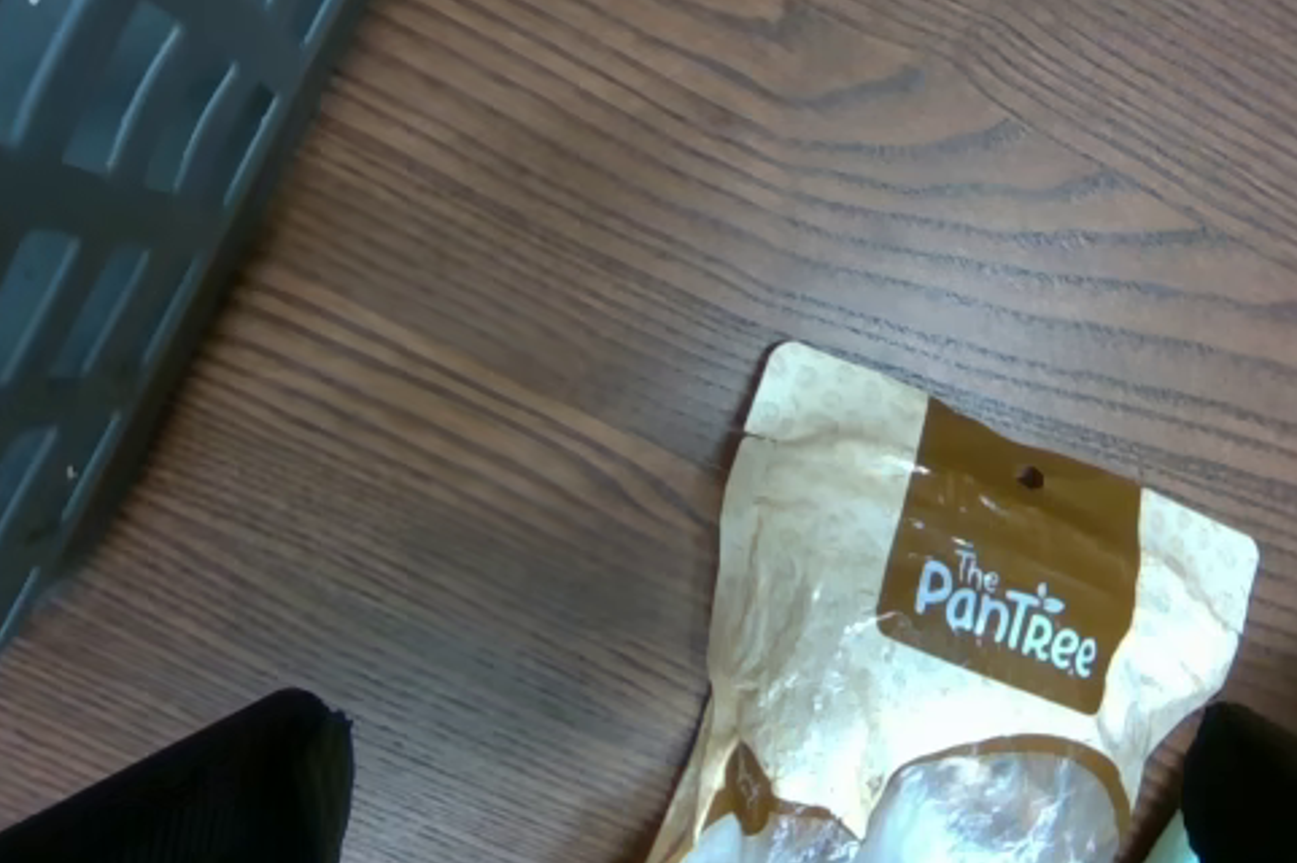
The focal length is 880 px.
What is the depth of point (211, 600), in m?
0.227
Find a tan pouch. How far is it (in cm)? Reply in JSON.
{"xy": [977, 621], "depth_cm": 21.4}
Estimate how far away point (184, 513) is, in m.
0.225
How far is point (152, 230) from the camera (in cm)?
16.6
